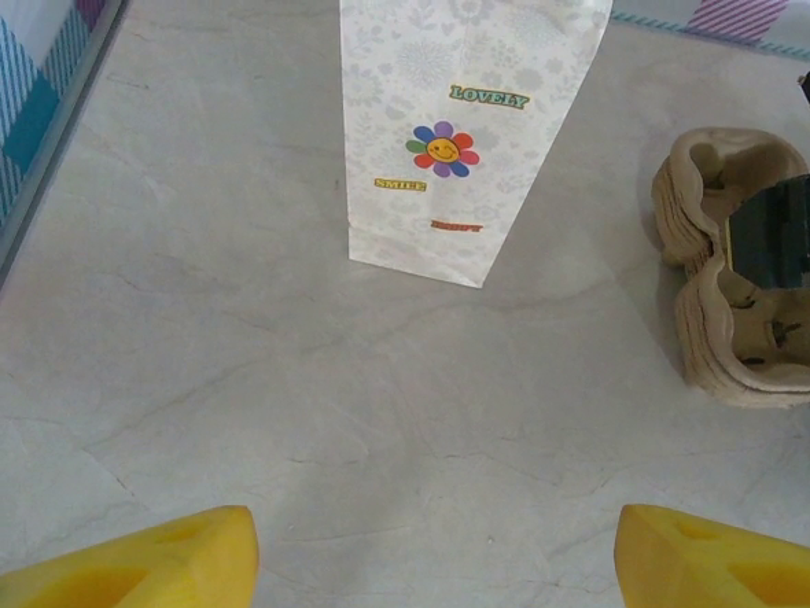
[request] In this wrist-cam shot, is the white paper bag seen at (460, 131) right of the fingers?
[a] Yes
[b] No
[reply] a
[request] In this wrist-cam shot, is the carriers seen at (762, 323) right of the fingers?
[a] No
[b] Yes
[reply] b
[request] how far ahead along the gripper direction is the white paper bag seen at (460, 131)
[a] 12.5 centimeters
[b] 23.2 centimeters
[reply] b
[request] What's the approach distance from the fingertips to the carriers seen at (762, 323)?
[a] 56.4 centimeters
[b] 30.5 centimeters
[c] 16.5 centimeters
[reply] b
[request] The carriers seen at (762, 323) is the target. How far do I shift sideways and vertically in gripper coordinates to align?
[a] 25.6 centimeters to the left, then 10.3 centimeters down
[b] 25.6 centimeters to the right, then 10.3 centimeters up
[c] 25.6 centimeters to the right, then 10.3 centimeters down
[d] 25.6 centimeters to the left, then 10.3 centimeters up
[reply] c
